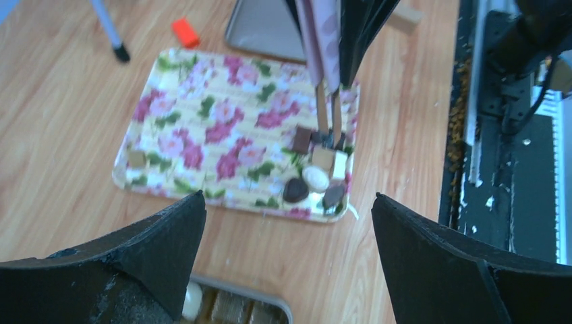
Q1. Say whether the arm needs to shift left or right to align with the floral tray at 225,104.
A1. left

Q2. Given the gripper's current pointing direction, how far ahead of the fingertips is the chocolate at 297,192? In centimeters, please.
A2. 11.9

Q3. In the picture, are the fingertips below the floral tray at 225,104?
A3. yes

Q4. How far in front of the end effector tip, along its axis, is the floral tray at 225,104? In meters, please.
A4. 0.241

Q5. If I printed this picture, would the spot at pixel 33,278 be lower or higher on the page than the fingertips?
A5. lower

